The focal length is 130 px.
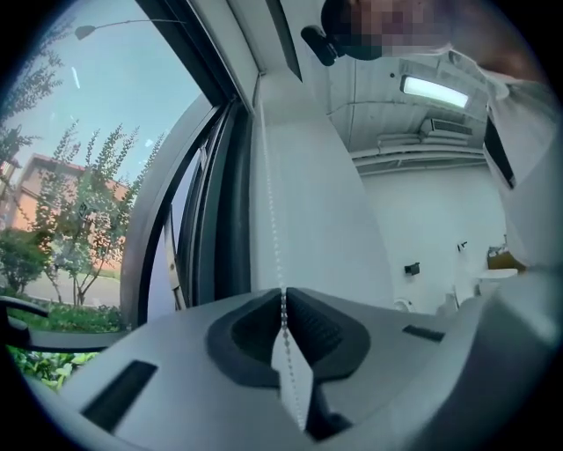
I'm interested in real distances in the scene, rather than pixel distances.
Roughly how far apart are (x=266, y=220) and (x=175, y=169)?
270 millimetres

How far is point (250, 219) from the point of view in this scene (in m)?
0.258

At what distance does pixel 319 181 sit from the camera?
24.4cm

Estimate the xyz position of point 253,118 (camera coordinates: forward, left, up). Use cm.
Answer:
(37.9, 9.7, 36.3)

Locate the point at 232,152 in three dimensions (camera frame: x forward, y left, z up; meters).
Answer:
(0.288, 0.120, 0.173)

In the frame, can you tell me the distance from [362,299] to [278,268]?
140 millimetres

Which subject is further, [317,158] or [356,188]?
[317,158]

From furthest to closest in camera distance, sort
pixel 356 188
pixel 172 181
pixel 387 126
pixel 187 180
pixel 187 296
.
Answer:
1. pixel 387 126
2. pixel 187 180
3. pixel 172 181
4. pixel 356 188
5. pixel 187 296

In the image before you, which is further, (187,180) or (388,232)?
(388,232)

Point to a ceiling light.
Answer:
(435, 87)

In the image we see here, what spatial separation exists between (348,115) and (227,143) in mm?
1744

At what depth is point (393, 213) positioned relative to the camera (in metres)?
1.596

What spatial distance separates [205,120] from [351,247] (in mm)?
522

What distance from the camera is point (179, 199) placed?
0.894 feet

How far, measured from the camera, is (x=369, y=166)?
1741mm

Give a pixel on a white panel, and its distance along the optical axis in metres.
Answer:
[308, 203], 0.235 metres

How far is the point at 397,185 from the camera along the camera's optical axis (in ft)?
5.590

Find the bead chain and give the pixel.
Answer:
(271, 195)

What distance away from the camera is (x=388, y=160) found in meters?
1.536

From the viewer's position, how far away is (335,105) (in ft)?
3.729
